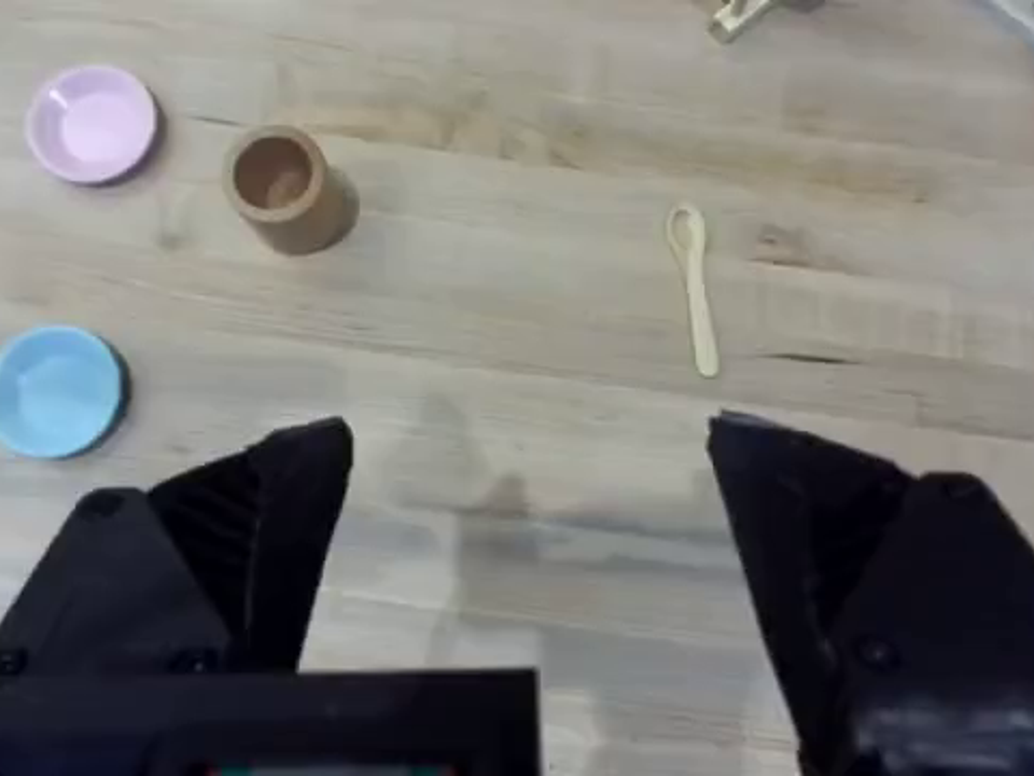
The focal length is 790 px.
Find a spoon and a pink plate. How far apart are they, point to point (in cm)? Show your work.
Spoon: pixel (683, 227), depth ~ 50.5 cm
Pink plate: pixel (91, 117), depth ~ 49.8 cm
Difference in the image plane ~ 38.2 cm
Depth difference = 50.5 - 49.8 = 0.7 cm
Total distance = sqrt(difference in the image plane**2 + depth difference**2) = sqrt(38.2**2 + 0.7**2) = 38.2 cm
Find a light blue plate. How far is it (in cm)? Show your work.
Location: (52, 397)
Opposite edges: (54, 326), (54, 458)
Size in the image = 458 - 326 = 132 px
True size ~ 7.9 cm
Distance from the camera = focal length * true size / size in the image = 790 * 7.9 / 132 = 47.3 cm
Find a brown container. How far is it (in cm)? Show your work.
Location: (291, 197)
Opposite edges: (243, 136), (329, 244)
Size in the image = sqrt((329 - 243)**2 + (244 - 136)**2) = 138 px
True size ~ 7.7 cm
Distance from the camera = focal length * true size / size in the image = 790 * 7.7 / 138 = 44.1 cm
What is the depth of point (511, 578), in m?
0.467
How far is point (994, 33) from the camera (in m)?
0.538
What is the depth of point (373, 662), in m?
0.457
